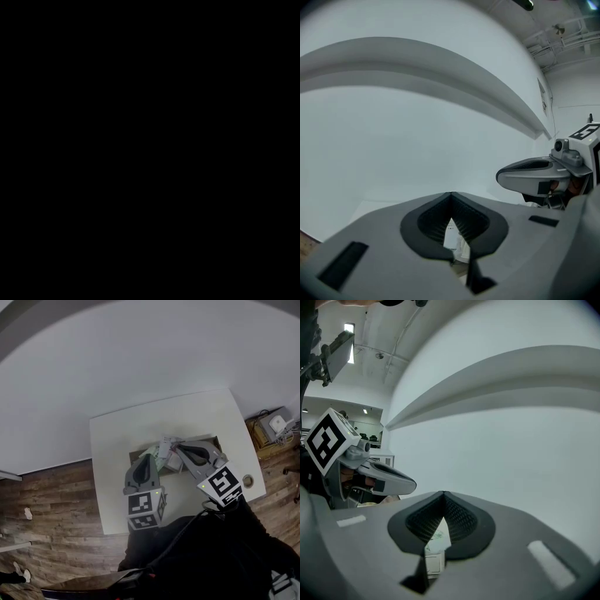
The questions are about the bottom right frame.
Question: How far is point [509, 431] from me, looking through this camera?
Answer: about 13.3 inches

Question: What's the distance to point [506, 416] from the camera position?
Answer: about 13.7 inches

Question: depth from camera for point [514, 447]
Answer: about 12.7 inches

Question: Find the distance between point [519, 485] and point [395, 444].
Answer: about 82.8 inches

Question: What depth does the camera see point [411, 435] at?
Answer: about 44.0 inches

